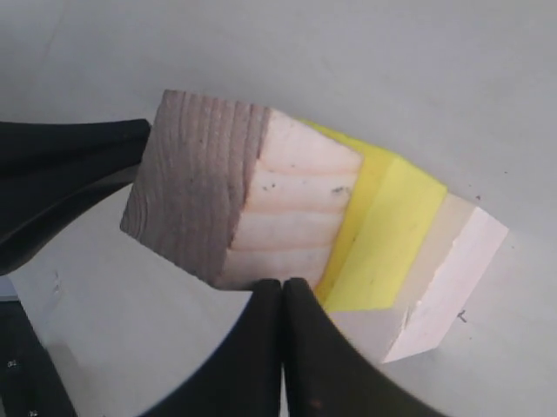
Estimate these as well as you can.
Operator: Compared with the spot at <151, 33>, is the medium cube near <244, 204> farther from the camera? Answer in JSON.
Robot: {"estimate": false}
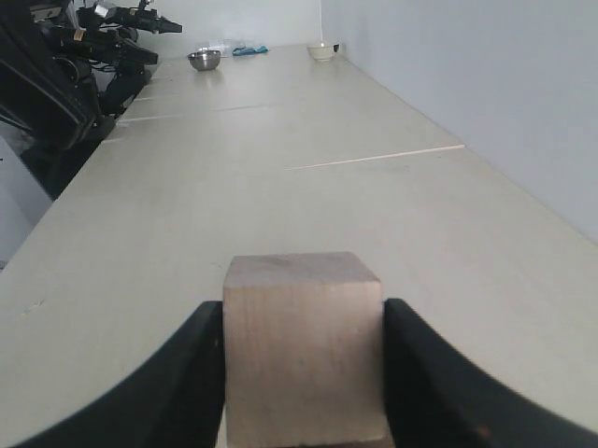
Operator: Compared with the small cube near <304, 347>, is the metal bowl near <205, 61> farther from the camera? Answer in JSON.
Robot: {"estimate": true}
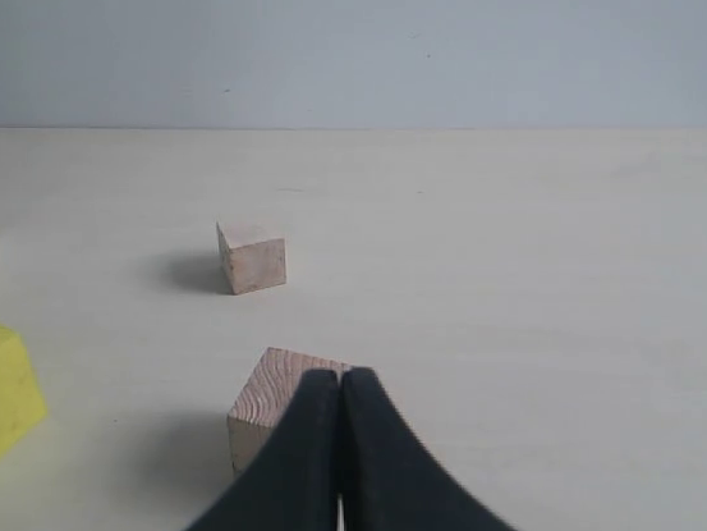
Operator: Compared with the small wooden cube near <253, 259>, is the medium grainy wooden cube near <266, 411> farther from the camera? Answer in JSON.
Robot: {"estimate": false}
